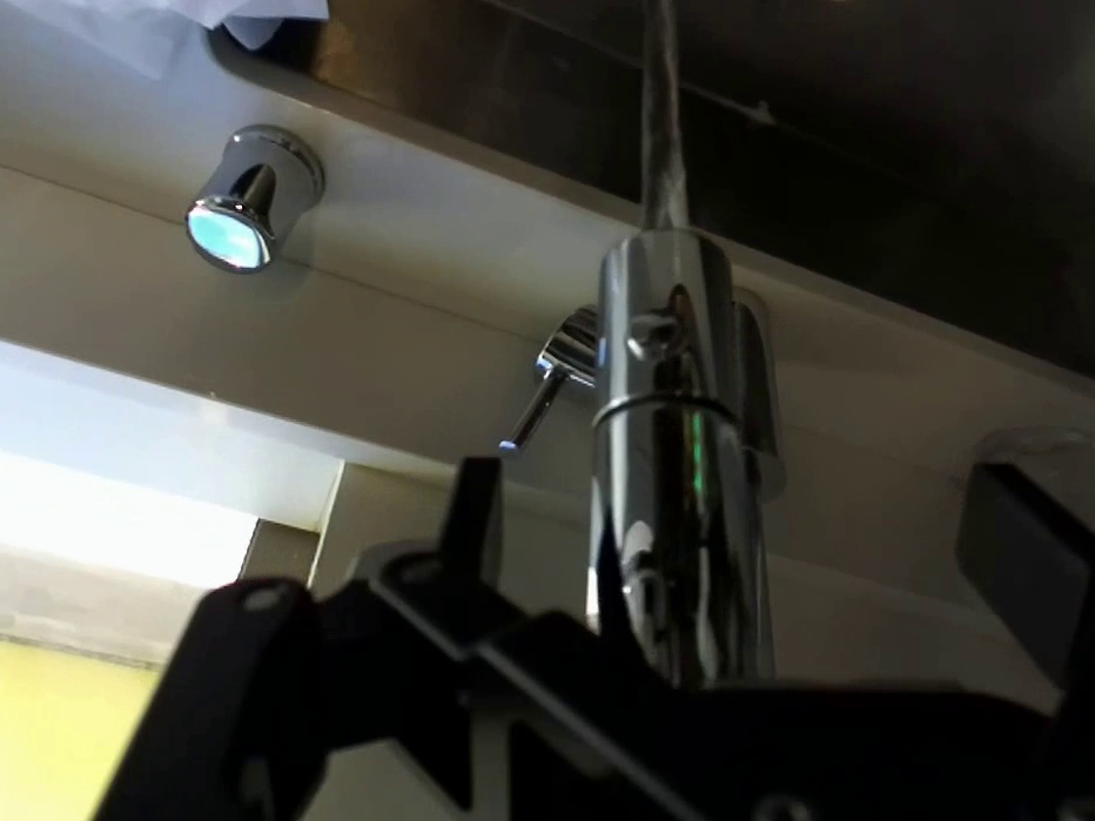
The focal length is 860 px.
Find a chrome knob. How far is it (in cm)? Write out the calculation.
Position in the image: (262, 188)
Edge pixels: (216, 266), (294, 136)
Apparent span = sqrt((294 - 216)**2 + (266 - 136)**2) = 152 px
Physical span ~ 7.1 cm
Distance = focal length * physical span / apparent span = 860 * 7.1 / 152 = 40.2 cm
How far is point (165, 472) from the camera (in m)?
0.442
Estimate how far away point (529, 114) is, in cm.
46.3
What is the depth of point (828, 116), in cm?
56.7
